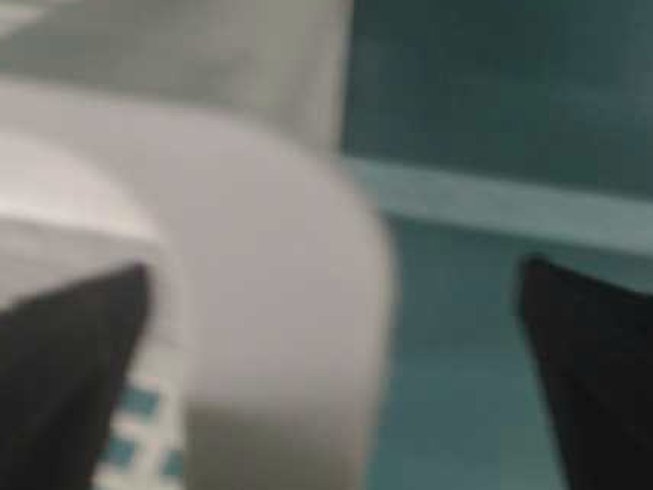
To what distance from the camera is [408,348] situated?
0.22m

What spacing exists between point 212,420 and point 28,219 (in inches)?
5.42

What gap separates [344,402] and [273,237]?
0.02 metres

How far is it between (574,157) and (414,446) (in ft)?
0.28

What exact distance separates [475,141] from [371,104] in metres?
0.02

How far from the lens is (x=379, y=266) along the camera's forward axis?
0.08 meters

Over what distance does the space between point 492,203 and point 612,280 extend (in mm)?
30

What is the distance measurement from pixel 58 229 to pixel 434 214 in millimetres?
80

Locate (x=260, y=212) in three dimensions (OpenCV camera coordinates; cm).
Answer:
(-0.5, -0.2, 7.5)

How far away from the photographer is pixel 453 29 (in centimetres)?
18.5

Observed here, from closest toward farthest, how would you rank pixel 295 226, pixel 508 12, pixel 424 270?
1. pixel 295 226
2. pixel 508 12
3. pixel 424 270

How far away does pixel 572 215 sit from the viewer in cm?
20.0

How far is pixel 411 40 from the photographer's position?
7.39 inches

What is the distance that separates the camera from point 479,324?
21.7cm

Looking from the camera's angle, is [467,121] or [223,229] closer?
[223,229]

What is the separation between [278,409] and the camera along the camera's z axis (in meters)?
0.09

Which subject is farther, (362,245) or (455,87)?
(455,87)

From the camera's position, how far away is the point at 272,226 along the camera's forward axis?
7.6 cm

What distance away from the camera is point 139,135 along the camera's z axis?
0.244 feet

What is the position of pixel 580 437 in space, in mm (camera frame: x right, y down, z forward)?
(35, 26, 137)

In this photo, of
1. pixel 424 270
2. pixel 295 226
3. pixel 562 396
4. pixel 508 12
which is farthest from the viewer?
pixel 424 270

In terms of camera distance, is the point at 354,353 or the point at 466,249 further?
the point at 466,249

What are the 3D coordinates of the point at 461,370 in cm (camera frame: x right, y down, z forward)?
(3.1, 2.8, 22.5)
